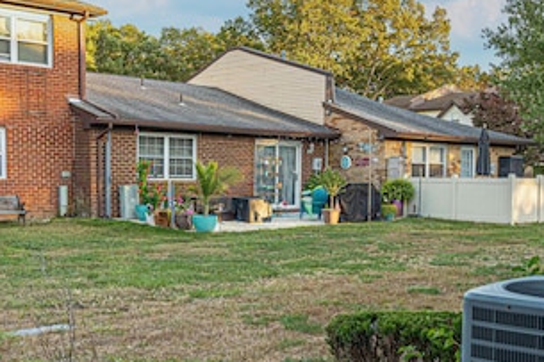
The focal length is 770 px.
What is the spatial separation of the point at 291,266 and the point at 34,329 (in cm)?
481

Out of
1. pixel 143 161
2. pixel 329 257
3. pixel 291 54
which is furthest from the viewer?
pixel 291 54

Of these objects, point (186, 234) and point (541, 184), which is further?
point (541, 184)

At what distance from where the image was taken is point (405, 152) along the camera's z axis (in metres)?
23.4

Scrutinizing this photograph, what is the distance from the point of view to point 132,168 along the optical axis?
18.4 meters

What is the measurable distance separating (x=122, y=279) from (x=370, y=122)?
13.5 m

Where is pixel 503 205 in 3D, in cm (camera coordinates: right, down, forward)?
(602, 64, 1946)

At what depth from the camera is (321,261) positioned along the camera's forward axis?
1150 centimetres

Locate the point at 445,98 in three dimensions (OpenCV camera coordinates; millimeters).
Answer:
(11110, -5255, 48710)

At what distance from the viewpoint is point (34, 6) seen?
699 inches

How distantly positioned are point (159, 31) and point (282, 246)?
1308 inches

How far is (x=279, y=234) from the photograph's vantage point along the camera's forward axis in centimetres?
1581

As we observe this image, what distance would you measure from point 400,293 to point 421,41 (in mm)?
39435

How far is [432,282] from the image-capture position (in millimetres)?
9351

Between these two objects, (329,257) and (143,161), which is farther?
(143,161)

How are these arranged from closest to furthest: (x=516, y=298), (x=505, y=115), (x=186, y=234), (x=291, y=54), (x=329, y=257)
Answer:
(x=516, y=298), (x=329, y=257), (x=186, y=234), (x=505, y=115), (x=291, y=54)

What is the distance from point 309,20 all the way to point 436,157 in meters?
19.5

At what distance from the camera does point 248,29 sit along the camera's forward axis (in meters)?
45.1

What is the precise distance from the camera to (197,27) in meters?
44.6

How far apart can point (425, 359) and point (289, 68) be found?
21260mm

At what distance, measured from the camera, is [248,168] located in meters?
21.1

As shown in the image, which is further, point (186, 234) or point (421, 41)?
point (421, 41)

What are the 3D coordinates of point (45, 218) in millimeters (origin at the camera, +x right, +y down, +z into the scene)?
(-5067, 864, 17743)
